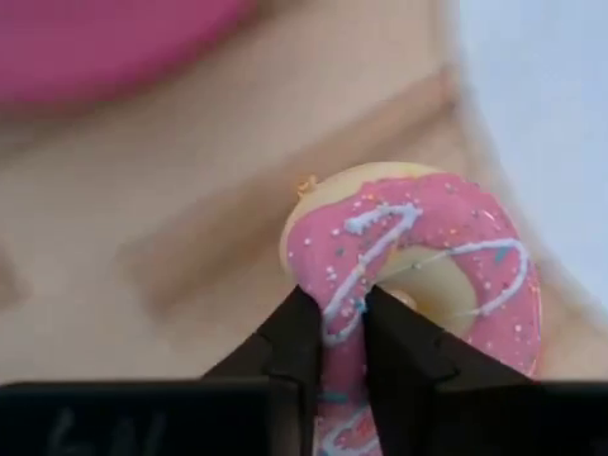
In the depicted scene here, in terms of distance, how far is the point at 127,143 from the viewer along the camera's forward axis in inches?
5.85

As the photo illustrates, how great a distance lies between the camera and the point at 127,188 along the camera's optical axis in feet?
0.49

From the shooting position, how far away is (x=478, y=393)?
0.04 m

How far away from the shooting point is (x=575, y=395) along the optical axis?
0.114 ft

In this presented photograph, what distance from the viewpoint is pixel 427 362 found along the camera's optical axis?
0.06 m

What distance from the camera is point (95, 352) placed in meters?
0.15

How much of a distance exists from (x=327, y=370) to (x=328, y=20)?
13.7cm

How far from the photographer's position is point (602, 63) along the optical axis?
0.19 meters

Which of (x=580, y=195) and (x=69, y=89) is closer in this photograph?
(x=69, y=89)

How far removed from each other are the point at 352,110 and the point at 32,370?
154mm

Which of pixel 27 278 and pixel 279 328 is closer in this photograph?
pixel 279 328

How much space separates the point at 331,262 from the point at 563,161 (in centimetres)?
15.4

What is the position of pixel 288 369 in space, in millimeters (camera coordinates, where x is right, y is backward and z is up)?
(-2, -63, -22)

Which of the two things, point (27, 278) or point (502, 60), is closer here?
point (27, 278)

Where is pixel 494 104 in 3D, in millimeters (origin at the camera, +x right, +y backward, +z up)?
(83, -180, 54)

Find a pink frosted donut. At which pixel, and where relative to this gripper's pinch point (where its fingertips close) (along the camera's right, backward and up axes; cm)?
[424,259], offset (2.1, 0.5, 1.2)

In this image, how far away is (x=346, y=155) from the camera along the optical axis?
167 millimetres

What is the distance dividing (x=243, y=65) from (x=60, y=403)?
145mm
